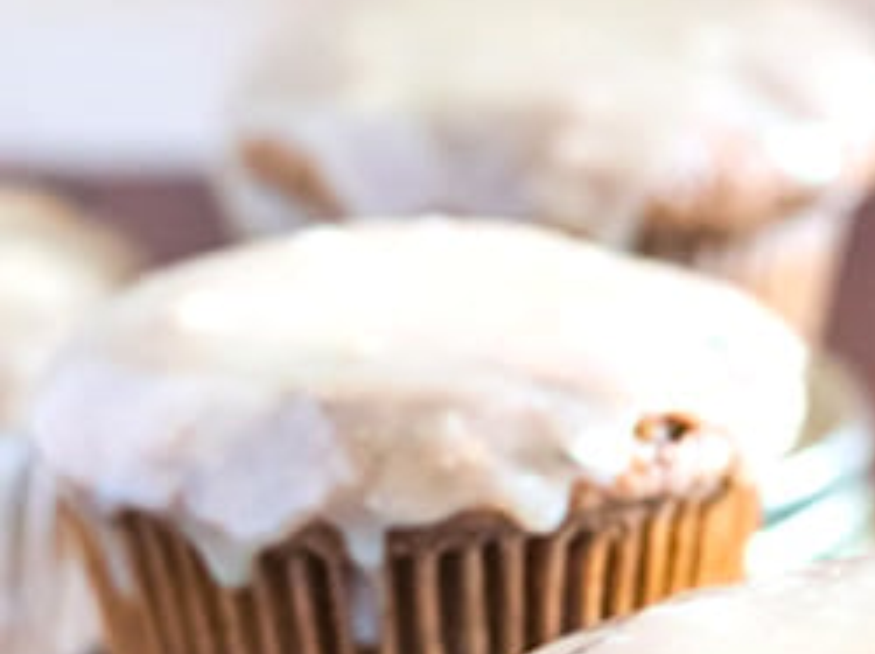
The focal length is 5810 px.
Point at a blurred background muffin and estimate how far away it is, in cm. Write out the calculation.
Location: (397, 484)
Edges: (96, 589), (796, 337)
Span in pixels = sqrt((796 - 96)^2 + (589 - 337)^2) = 744 px
Real span ≈ 7.3 cm
Distance from the camera = focal length * real span / span in pixels = 5810 * 7.3 / 744 = 57.0 cm
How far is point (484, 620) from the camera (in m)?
0.574
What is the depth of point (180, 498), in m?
0.562
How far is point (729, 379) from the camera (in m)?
0.578
